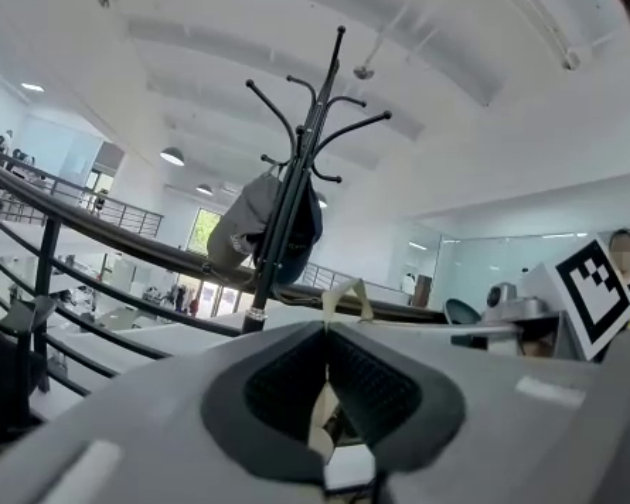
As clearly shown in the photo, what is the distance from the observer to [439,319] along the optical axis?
100.0cm

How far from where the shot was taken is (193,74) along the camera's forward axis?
2.730 meters

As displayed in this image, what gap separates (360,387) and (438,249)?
5057mm

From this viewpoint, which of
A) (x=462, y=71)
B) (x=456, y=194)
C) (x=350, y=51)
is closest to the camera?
(x=462, y=71)

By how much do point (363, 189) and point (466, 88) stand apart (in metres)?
3.181

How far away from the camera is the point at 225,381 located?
0.060 metres

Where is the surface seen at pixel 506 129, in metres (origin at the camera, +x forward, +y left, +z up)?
(1.737, -2.296, 1.370)

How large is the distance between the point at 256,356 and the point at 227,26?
12.218ft

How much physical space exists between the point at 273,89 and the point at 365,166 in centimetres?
244.1

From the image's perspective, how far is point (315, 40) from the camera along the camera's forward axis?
1.912 metres

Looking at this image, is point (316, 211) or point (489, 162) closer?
point (316, 211)

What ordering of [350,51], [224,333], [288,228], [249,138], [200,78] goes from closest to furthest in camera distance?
[288,228] → [224,333] → [350,51] → [200,78] → [249,138]

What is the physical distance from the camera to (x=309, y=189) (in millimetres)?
524

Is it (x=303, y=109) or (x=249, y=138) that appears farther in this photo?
(x=249, y=138)

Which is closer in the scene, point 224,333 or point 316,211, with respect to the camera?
point 316,211

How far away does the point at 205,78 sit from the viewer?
9.314 ft

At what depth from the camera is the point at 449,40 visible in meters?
1.334

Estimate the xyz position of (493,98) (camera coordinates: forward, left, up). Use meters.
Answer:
(1.801, -2.334, 1.898)

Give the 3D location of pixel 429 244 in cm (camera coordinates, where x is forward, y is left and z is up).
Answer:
(436.9, -251.9, 11.6)

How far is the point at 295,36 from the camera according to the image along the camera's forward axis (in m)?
1.902

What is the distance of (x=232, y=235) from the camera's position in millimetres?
489

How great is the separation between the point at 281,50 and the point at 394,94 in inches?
69.36

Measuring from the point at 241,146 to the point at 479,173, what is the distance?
4.915m
